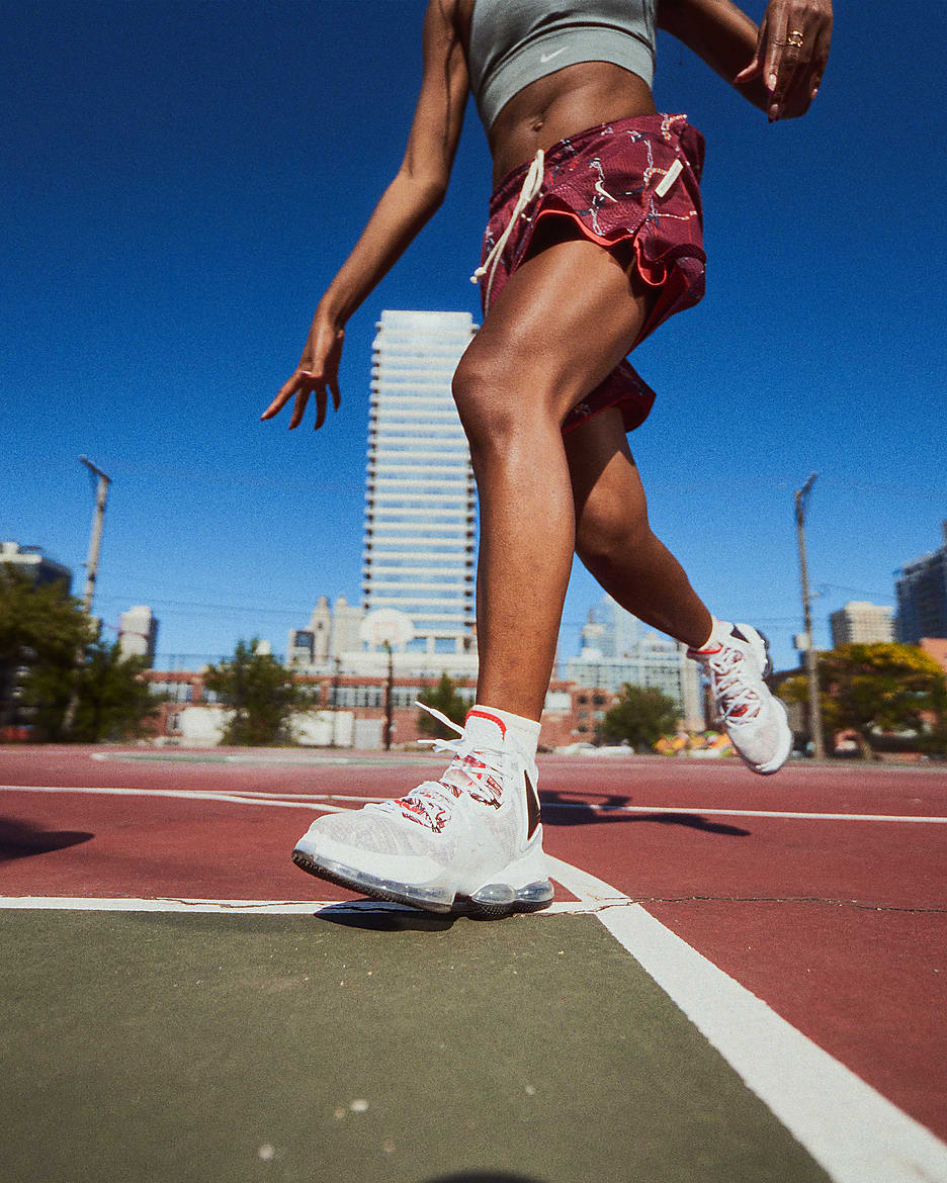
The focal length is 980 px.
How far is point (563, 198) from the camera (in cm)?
124.4
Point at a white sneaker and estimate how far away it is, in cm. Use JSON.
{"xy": [446, 833], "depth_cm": 97.3}
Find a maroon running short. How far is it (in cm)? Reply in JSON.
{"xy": [620, 223], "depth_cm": 123.6}
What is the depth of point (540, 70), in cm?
142.0
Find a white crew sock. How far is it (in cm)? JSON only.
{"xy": [502, 730], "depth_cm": 106.6}
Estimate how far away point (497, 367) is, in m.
1.167
